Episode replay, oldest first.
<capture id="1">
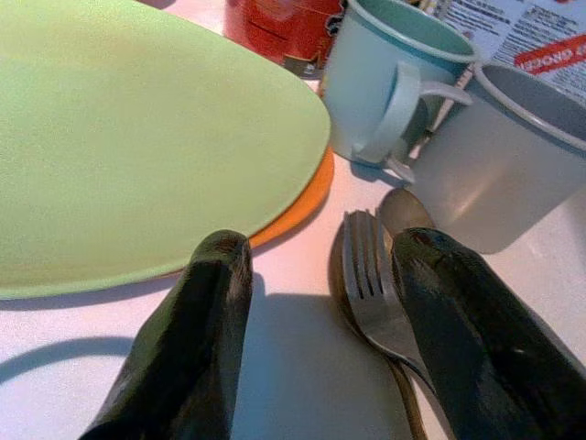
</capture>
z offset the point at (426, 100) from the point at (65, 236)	68 mm.
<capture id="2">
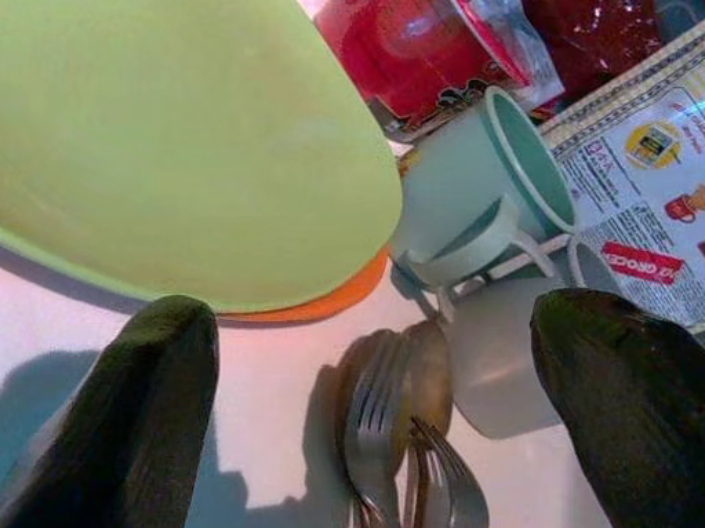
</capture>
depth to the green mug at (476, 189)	268 mm.
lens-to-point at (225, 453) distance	167 mm.
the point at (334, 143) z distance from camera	275 mm.
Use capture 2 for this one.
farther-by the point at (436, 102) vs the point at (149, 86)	137 mm.
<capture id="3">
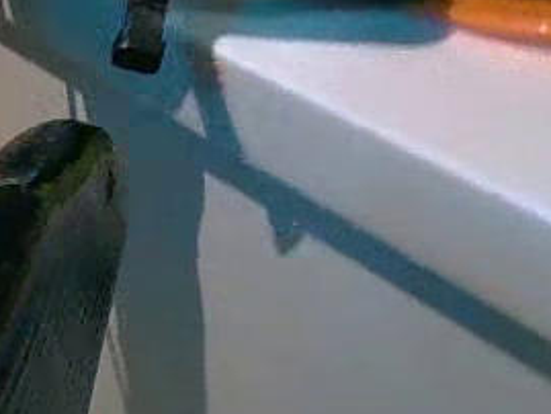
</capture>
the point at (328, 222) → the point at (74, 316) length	171 mm.
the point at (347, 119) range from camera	208 mm.
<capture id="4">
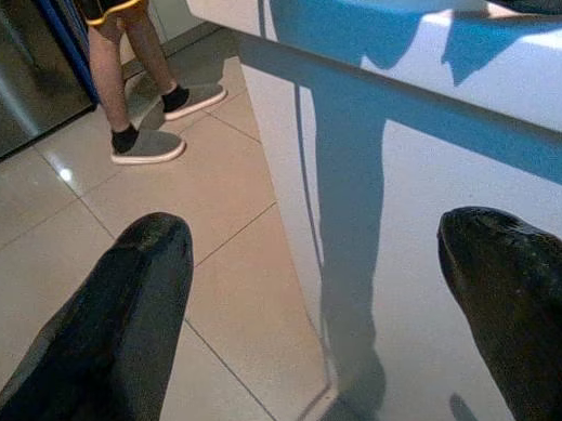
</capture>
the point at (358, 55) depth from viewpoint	244 mm.
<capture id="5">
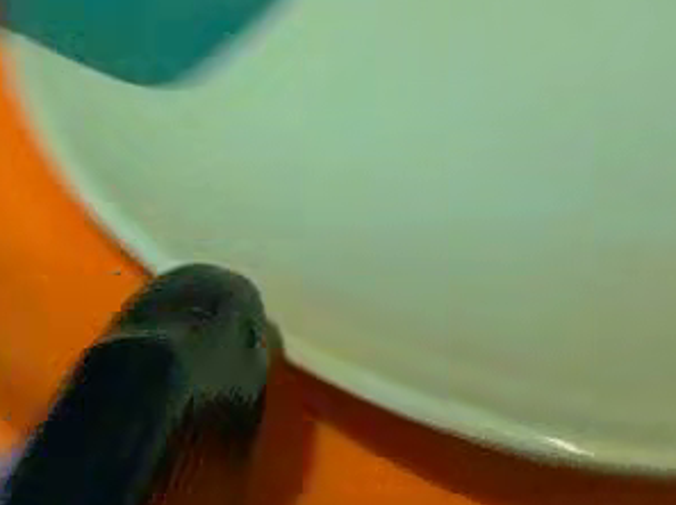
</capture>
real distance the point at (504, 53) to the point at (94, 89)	73 mm.
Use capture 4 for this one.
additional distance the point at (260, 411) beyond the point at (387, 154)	561 mm.
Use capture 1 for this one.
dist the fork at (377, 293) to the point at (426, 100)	112 mm.
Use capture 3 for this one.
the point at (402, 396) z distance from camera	276 mm.
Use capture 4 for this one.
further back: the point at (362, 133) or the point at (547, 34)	The point at (362, 133).
